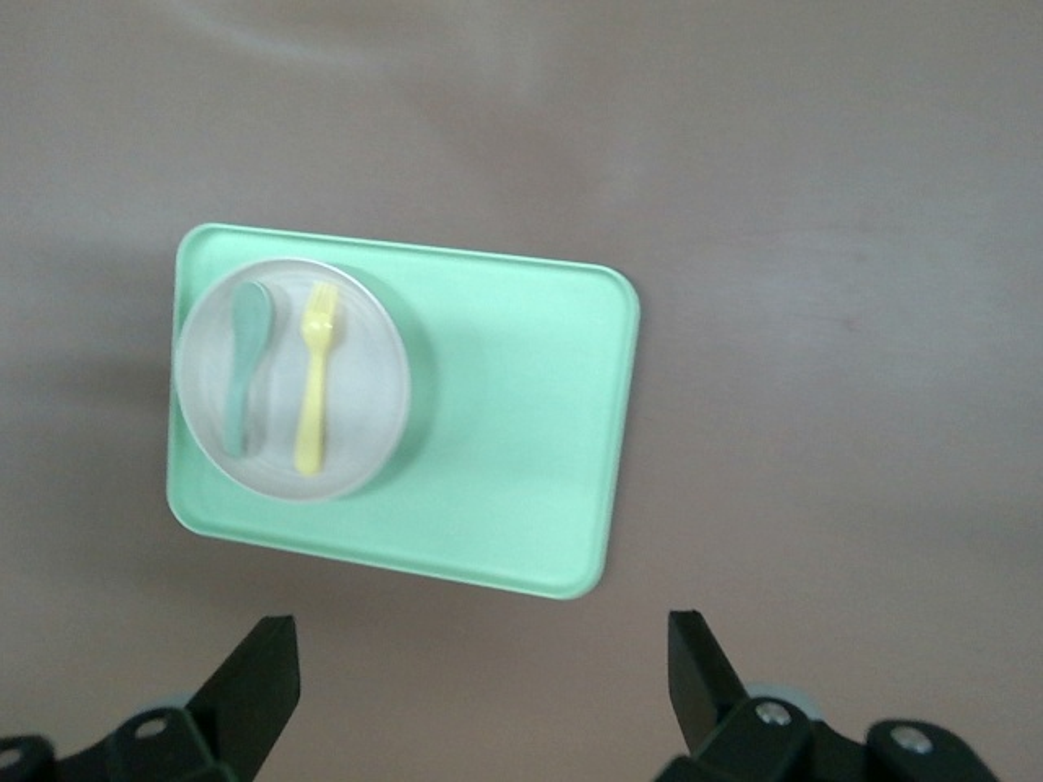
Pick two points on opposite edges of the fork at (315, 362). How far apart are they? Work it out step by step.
Real size ≈ 16.2 cm
Opposite edges: (304, 476), (323, 281)
Size in the image = √((323 − 304)² + (476 − 281)²) = 196 px
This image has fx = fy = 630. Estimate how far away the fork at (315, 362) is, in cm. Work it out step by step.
Distance from the camera = focal length × real size / size in the image = 630 × 16.2 / 196 = 52.1 cm
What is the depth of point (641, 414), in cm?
49.0
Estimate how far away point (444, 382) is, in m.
0.51
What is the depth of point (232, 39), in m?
0.50
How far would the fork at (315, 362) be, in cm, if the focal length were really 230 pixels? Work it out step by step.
Distance from the camera = focal length × real size / size in the image = 230 × 16.2 / 196 = 19.0 cm
